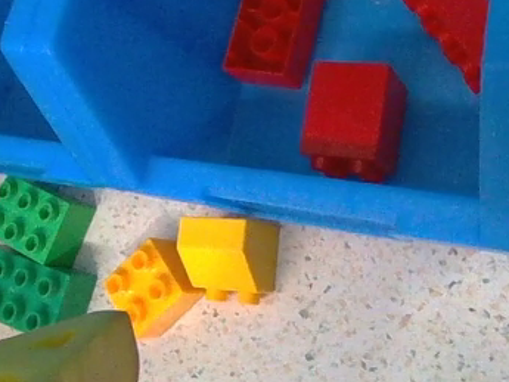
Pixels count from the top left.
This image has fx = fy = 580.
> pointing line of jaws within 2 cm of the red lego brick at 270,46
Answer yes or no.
no
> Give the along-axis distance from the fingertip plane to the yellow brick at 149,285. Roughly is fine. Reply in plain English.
Depth-wise, along the approach, the yellow brick at 149,285 lies in front of the fingers by 12 cm.
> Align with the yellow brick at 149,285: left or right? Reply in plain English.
With respect to the fingers, the yellow brick at 149,285 is located on the left.
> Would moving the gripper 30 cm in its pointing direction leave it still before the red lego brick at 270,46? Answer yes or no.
no
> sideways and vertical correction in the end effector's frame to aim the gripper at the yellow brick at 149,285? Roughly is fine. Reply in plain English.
The sideways and vertical offset from the gripper's axis to the yellow brick at 149,285 is 8 cm to the left and 10 cm down.
